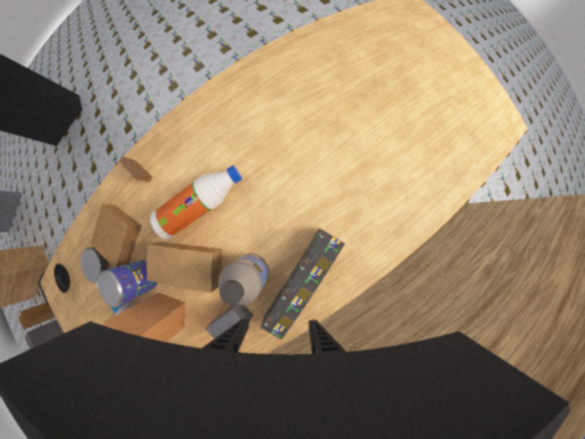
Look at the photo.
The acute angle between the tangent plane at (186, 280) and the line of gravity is 90°.
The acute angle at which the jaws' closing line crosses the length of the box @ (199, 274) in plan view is 5°.
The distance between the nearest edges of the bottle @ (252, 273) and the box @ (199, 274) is 26mm.
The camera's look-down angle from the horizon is 88°.
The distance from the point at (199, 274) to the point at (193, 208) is 110mm.
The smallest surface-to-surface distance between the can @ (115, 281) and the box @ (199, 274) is 8mm.
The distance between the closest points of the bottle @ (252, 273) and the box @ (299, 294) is 32mm.
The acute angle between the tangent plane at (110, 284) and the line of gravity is 90°.
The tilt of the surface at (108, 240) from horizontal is 0°.
